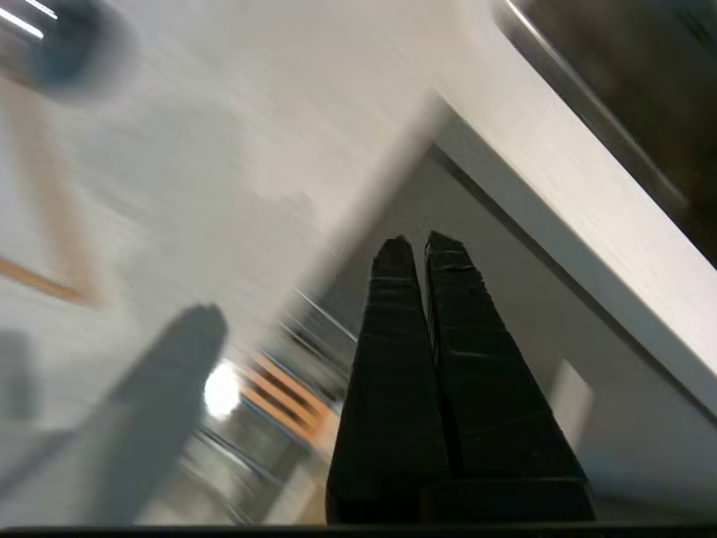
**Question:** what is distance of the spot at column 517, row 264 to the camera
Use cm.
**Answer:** Maybe 48.6 cm.

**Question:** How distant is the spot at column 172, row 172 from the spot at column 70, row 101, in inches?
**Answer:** Roughly 2.2 in in a straight line.

